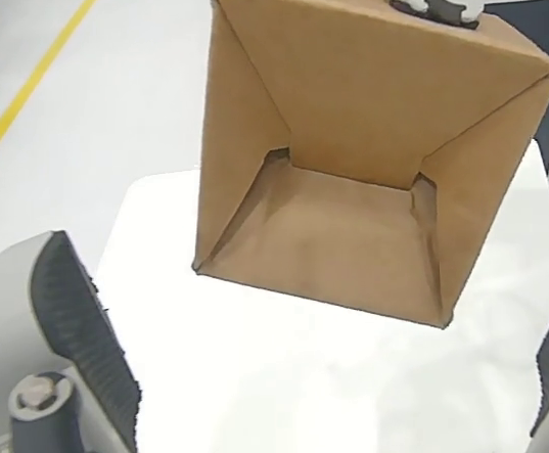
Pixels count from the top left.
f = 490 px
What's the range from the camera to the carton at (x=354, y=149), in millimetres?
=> 135 millimetres
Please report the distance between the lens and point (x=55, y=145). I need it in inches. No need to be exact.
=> 85 inches
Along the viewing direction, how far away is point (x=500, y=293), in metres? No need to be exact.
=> 0.49 metres
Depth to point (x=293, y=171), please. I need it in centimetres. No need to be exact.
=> 15 centimetres
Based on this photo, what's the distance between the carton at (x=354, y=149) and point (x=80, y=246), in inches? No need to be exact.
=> 68 inches
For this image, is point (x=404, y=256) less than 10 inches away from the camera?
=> yep
